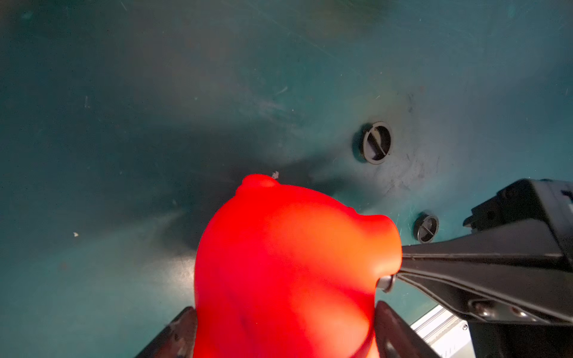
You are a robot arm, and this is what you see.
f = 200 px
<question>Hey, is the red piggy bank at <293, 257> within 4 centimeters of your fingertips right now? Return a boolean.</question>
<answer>True</answer>
